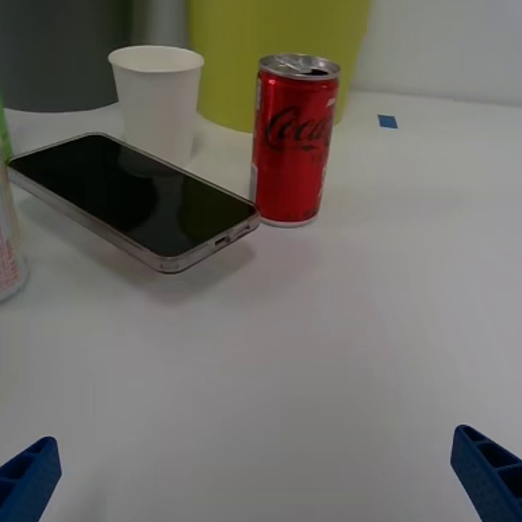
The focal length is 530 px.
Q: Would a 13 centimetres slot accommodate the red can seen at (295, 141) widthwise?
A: Yes
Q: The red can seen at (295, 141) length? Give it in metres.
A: Roughly 0.111 metres
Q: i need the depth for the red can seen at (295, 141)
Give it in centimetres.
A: Roughly 33.5 centimetres
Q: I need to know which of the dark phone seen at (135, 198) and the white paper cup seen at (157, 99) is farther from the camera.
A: The white paper cup
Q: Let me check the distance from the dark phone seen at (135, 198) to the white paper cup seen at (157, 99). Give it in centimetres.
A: Roughly 11.2 centimetres
